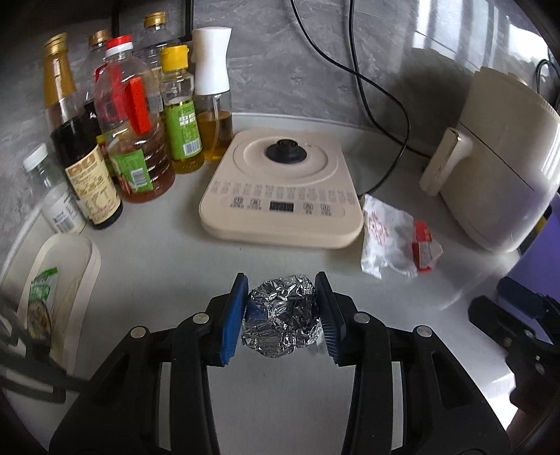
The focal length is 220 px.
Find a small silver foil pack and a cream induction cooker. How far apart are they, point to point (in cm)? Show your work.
Small silver foil pack: at (280, 321), depth ≈ 9.9 cm
Cream induction cooker: at (279, 187), depth ≈ 23.5 cm
Offset across the image ≈ 8.9 cm
Depth offset = 23.5 − 9.9 = 13.6 cm
Distance = √(offset across the image² + depth offset²) = √(8.9² + 13.6²) = 16.3 cm
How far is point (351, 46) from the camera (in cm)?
22.7
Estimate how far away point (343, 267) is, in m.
0.200
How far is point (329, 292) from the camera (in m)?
0.096
